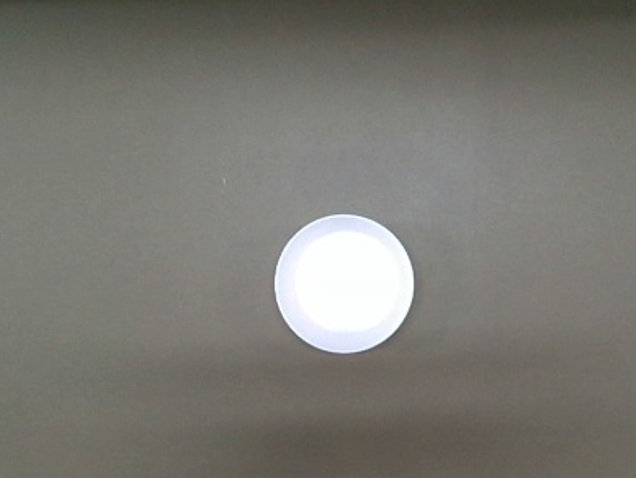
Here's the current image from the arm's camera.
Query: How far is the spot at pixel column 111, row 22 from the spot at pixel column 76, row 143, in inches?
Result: roughly 5 inches
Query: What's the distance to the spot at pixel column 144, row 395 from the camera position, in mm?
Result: roughly 599 millimeters
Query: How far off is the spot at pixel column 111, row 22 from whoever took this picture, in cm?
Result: roughly 61 centimeters
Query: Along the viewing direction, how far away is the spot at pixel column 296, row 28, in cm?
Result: roughly 60 centimeters
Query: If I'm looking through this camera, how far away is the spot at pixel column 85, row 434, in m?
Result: roughly 0.60 meters
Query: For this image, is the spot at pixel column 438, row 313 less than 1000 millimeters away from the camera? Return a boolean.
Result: true
